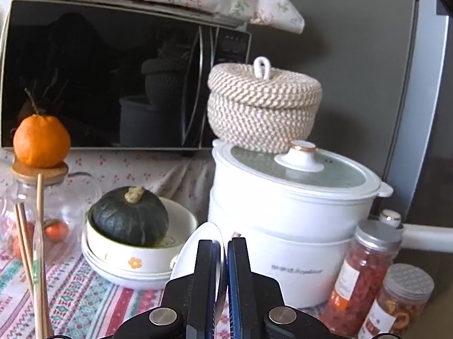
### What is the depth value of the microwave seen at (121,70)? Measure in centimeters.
55.6

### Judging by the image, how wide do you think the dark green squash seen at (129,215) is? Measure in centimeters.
10.4

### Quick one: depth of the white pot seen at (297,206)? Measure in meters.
0.366

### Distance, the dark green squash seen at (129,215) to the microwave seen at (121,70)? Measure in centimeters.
27.2

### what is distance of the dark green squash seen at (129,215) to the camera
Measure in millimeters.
413

